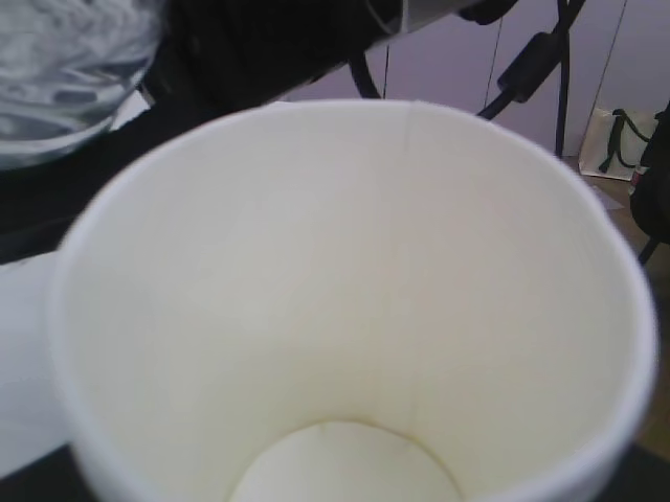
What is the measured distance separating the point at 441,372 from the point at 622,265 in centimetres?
5.4

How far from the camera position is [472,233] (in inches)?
3.68

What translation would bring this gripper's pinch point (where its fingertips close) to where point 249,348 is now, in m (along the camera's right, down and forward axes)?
(-0.020, -0.008, -0.013)

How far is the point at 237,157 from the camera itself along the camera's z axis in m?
0.087

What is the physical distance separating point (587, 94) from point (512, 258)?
6.225 ft

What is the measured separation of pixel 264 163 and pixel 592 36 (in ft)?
6.064

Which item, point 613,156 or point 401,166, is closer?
point 401,166

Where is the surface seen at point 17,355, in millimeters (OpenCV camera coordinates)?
(-151, 58, 247)

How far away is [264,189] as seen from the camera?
0.304 ft

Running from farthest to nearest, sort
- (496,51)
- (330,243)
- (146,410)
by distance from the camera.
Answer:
(496,51) > (330,243) > (146,410)

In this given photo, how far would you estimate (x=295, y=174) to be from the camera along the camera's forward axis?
0.308 ft

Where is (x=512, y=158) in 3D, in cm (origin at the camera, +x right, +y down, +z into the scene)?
(2.8, -1.2, 8.3)

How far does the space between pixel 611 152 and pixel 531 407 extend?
1.994 meters

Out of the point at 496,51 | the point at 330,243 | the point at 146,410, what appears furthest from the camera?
the point at 496,51

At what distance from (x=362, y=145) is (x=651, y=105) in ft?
6.509

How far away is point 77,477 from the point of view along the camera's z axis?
0.065 metres

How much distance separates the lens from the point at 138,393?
75 millimetres

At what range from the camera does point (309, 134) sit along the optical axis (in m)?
0.091

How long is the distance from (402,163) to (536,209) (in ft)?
0.084

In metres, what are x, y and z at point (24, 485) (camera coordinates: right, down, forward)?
(-0.038, 0.031, 0.063)

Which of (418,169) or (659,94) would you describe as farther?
(659,94)

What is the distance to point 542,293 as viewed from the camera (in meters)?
0.081

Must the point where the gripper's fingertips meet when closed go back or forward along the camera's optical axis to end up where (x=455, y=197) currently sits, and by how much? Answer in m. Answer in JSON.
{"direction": "back", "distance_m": 0.027}

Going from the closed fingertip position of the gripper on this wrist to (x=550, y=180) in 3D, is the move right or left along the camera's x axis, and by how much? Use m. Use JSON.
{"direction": "right", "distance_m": 0.030}

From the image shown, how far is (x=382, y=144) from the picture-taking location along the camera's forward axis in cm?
9.4

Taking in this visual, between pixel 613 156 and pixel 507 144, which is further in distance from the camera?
pixel 613 156

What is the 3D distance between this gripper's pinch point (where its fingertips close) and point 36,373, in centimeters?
18.4
